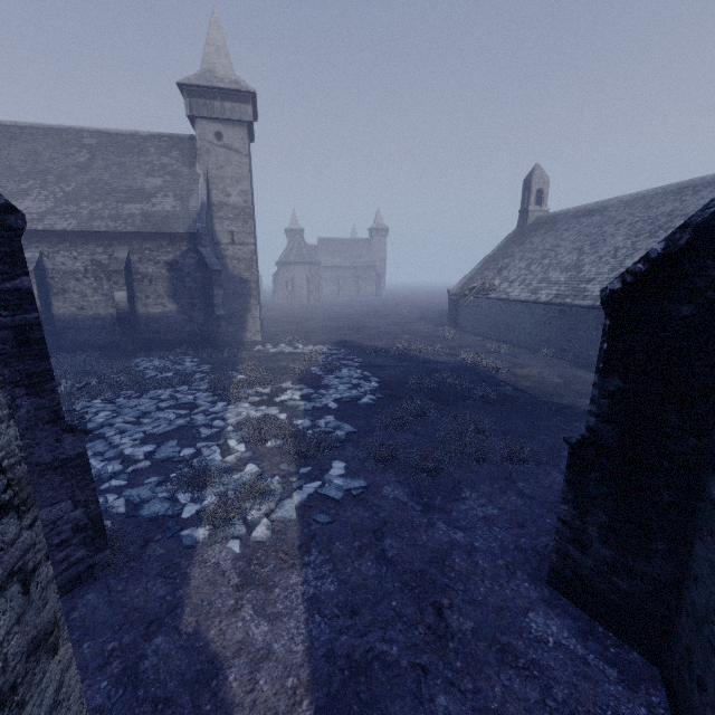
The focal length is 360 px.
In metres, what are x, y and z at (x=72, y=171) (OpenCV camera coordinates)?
(-16.51, -10.76, 20.67)

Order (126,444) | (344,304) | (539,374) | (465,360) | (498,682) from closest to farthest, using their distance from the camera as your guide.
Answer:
(498,682)
(126,444)
(539,374)
(465,360)
(344,304)

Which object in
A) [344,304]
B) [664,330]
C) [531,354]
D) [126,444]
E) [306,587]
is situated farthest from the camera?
[344,304]

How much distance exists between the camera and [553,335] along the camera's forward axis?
19.8m

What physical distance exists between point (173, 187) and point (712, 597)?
2633 cm

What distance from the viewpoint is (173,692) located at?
3.76 meters

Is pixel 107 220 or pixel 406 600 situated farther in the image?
pixel 107 220

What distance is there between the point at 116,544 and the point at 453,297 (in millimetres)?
28495

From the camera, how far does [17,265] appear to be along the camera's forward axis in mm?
4141

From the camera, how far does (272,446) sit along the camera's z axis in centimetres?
924

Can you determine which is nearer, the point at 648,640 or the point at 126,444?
the point at 648,640

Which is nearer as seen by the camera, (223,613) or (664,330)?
(664,330)

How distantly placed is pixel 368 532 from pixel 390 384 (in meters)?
8.71

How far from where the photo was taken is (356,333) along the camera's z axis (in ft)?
92.4

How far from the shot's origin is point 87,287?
20.3 metres

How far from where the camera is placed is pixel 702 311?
130 inches

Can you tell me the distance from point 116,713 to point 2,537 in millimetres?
3346

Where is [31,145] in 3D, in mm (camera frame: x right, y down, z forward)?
(-18873, -12269, 20719)

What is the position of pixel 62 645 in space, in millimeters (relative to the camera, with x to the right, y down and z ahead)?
(-1750, 1704, 2117)

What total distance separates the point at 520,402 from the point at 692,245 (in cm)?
975

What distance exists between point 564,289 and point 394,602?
19.6 metres

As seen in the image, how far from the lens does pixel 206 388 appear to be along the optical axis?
1400cm

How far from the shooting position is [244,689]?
3.78 m
